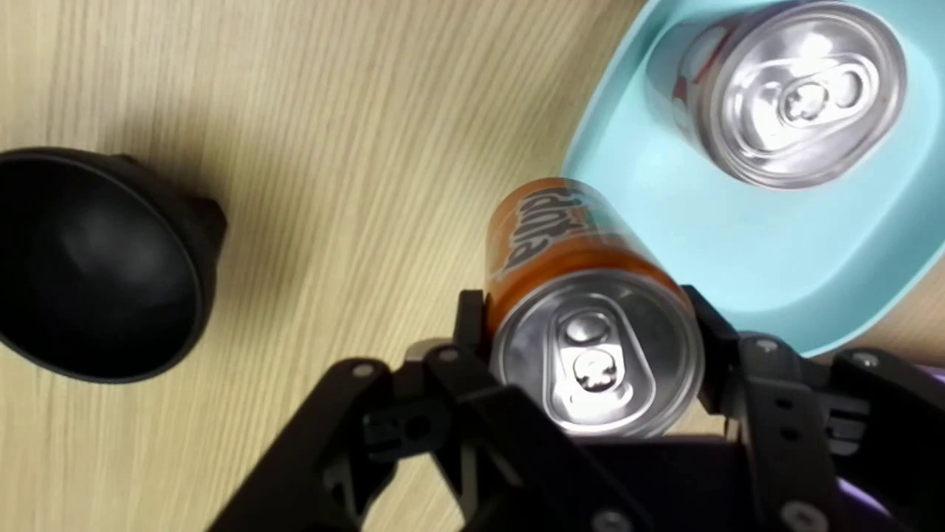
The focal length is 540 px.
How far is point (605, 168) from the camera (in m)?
0.285
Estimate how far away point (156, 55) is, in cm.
28.1
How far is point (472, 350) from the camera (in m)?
0.130
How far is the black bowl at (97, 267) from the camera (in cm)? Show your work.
True span ≈ 11.9 cm
Opposite edges: (113, 155), (113, 383)
Apparent span = 383 - 155 = 228 px
Depth = focal length * true span / apparent span = 540 * 11.9 / 228 = 28.2 cm
